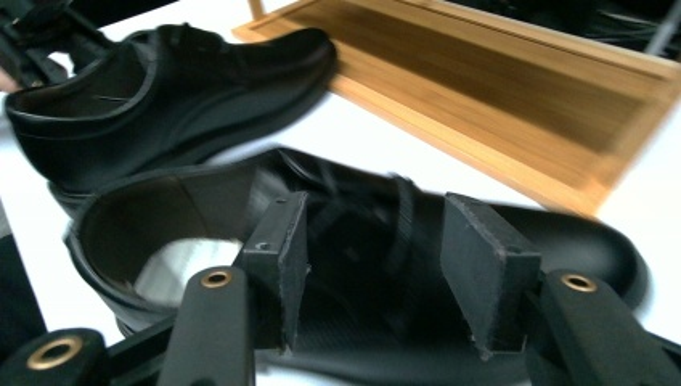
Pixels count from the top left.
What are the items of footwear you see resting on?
A white surface
From the camera's viewpoint, is the shoe at <579, 242> closer in than the spot at <554, 180>?
Yes
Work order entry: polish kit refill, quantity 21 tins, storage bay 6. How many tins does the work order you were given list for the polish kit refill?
The work order lists 21 tins.
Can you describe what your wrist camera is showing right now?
Two black lace-up shoes are on a white surface, with a light brown wooden rack or tray behind them. The dark jaws of my gripper are in the foreground, in front of the nearer shoe. Part of another dark mechanical device is visible at the upper left.
please estimate depth for the spot at <338, 26>
45.8 cm
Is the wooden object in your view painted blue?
No, it is a light brown wood colour.
